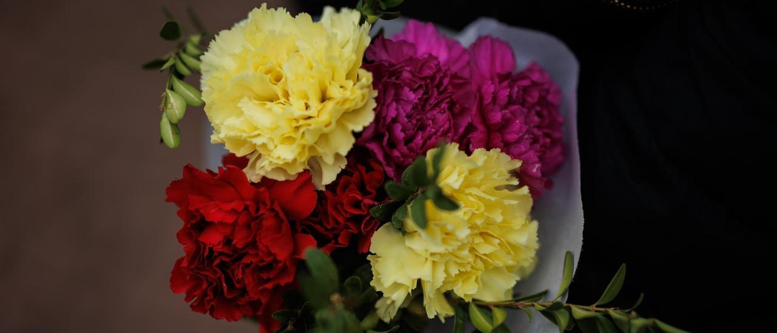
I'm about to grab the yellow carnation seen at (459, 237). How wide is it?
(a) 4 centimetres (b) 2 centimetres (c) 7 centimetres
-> c
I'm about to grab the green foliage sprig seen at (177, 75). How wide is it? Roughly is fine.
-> 2 centimetres
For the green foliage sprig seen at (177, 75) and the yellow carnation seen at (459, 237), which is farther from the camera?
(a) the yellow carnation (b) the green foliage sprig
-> b
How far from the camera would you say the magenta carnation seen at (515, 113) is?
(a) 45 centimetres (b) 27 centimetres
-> b
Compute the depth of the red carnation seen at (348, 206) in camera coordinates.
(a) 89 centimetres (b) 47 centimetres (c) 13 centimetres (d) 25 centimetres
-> d
